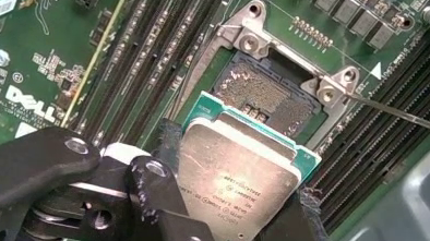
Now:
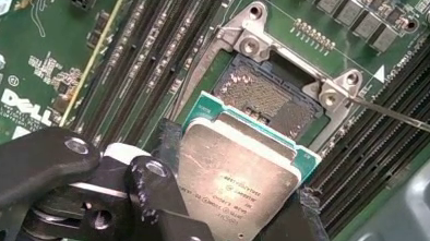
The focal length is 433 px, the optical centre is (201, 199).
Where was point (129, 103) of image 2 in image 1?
[131, 99]
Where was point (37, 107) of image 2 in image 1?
[41, 103]
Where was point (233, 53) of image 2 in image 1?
[232, 51]
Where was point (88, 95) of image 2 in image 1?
[91, 92]
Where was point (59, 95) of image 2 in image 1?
[62, 92]
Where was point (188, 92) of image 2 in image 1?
[188, 88]
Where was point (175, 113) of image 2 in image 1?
[175, 111]
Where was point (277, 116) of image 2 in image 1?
[276, 112]
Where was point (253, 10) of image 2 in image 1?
[253, 8]
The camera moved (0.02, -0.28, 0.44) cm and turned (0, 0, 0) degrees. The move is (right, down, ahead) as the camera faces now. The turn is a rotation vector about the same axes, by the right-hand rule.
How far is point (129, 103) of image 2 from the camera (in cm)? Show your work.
Same point in image 1: (131, 99)
Lens distortion: small
Corrected for the turn = (131, 99) rotated by (0, 0, 0) degrees = (131, 99)
Parallax in y = 99 − 103 = -4 px, too small to triangulate
Depth by eye ≈ 21.3 cm
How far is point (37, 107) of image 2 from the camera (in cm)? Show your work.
Same point in image 1: (41, 103)
Lens distortion: small
Corrected for the turn = (41, 103) rotated by (0, 0, 0) degrees = (41, 103)
Parallax in x = 41 − 37 = 4 px, too small to triangulate
Depth by eye ≈ 21.8 cm
